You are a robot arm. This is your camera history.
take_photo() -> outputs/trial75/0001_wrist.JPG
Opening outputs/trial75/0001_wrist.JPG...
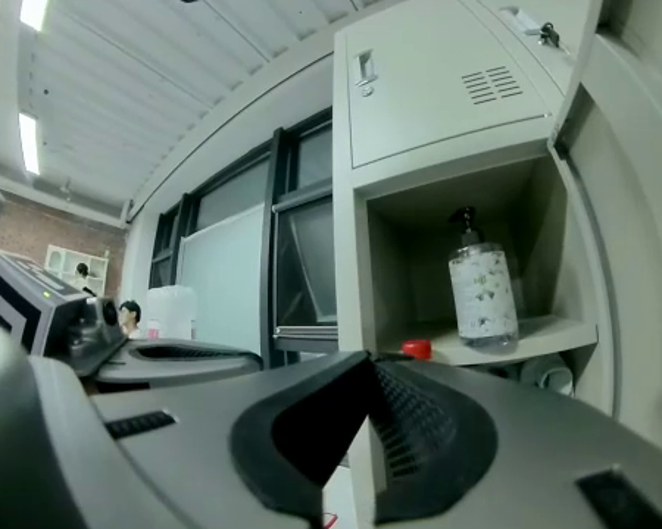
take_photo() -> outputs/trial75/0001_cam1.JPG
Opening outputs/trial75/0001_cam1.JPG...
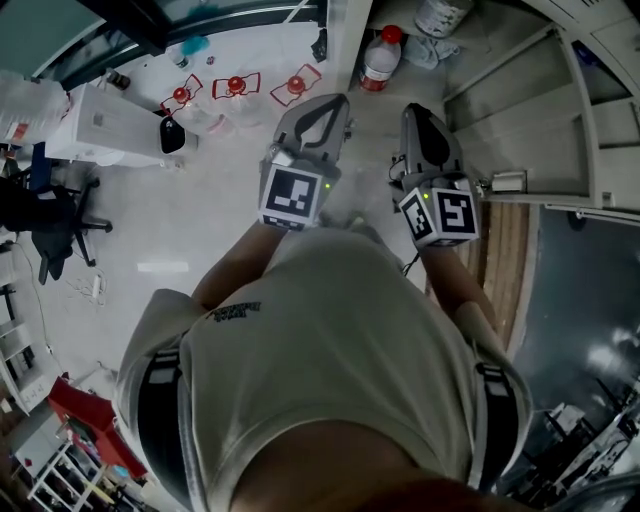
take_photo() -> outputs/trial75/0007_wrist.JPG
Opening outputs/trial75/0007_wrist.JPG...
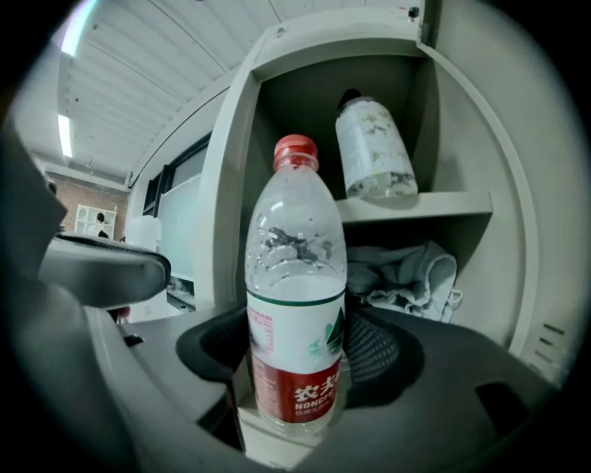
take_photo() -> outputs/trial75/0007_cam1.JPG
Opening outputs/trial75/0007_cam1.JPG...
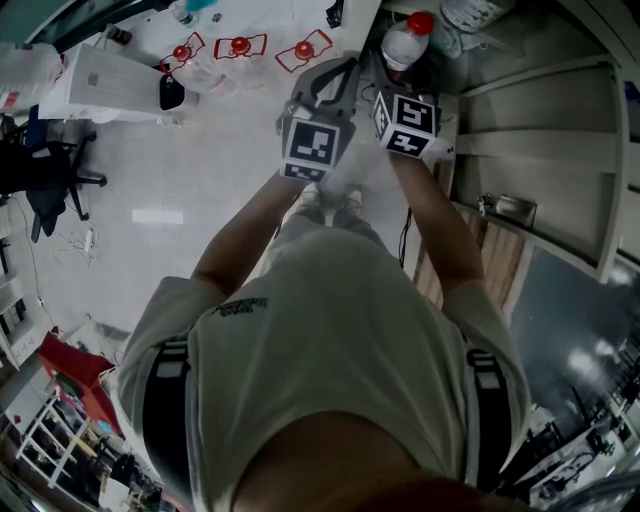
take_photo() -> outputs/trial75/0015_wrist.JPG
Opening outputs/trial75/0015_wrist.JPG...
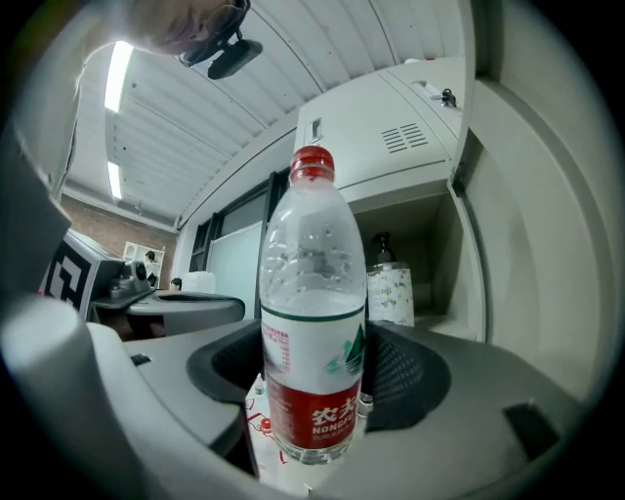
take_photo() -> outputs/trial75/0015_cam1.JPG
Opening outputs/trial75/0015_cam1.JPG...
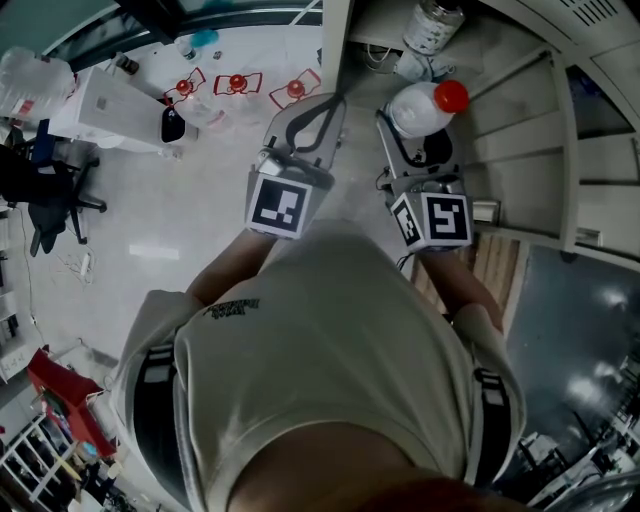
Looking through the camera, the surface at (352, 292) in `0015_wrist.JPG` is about 0.064 metres away.
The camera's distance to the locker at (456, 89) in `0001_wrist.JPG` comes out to 0.205 metres.
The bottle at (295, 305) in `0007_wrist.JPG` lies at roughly 0.056 metres from the camera.
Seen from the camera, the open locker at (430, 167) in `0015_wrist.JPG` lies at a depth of 0.158 metres.
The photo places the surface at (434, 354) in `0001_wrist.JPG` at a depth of 0.239 metres.
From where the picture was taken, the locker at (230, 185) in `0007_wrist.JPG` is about 0.112 metres away.
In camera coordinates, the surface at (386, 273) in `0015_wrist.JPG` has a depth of 0.201 metres.
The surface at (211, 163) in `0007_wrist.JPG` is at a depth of 0.110 metres.
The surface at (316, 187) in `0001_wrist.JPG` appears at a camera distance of 1.242 metres.
